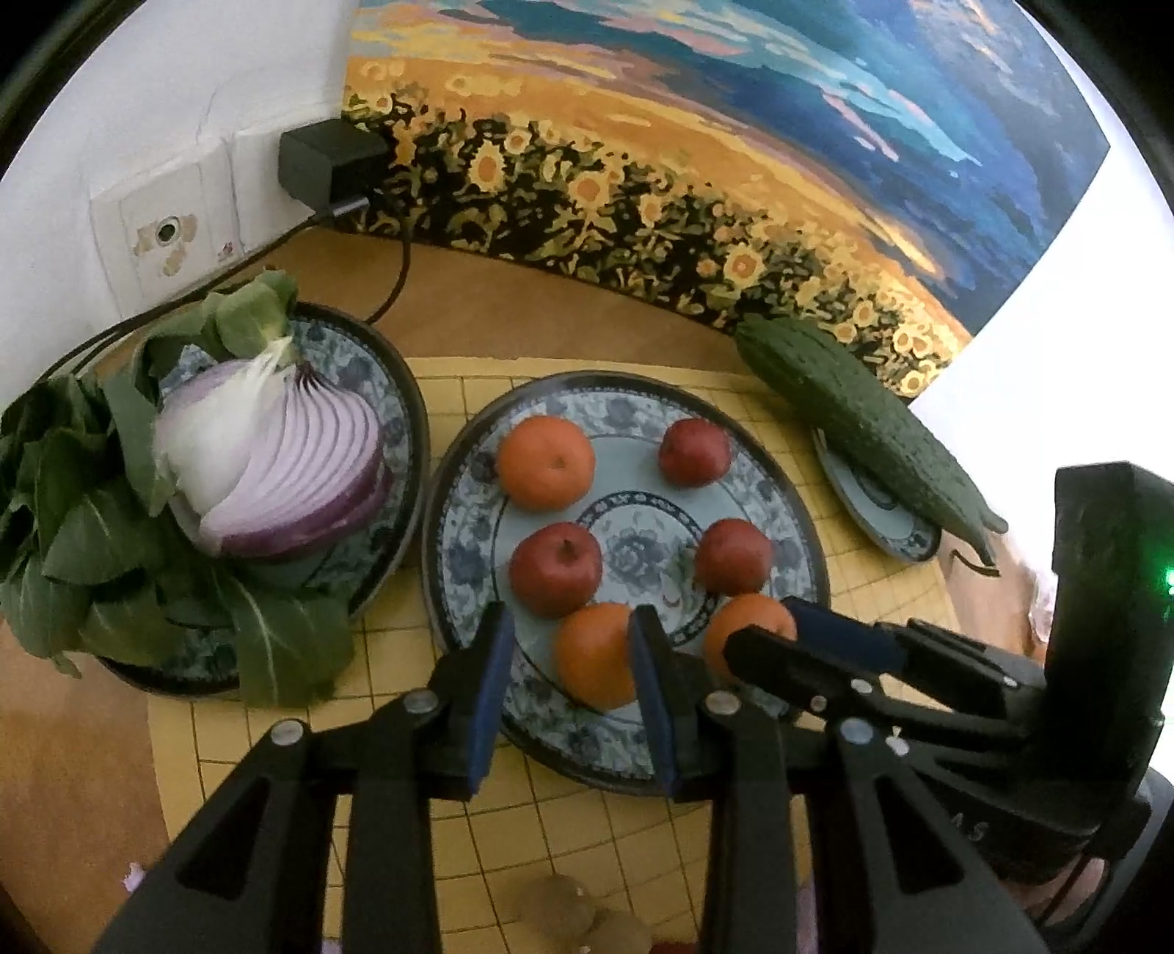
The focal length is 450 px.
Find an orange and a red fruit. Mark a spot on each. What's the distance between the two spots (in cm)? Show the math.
Orange: pixel (544, 459), depth: about 15.1 cm
Red fruit: pixel (556, 568), depth: about 13.6 cm
Difference across the image: about 3.5 cm
Depth difference = 15.1 - 13.6 = 1.5 cm
Total distance = sqrt(difference across the image^2 + depth difference^2) = sqrt(3.5^2 + 1.5^2) = 3.8 cm
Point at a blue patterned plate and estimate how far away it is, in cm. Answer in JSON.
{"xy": [646, 525], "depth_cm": 18.6}
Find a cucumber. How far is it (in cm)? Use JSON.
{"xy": [829, 389], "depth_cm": 21.2}
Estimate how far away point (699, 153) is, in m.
0.19
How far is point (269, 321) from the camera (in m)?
0.14
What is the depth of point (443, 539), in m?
0.15
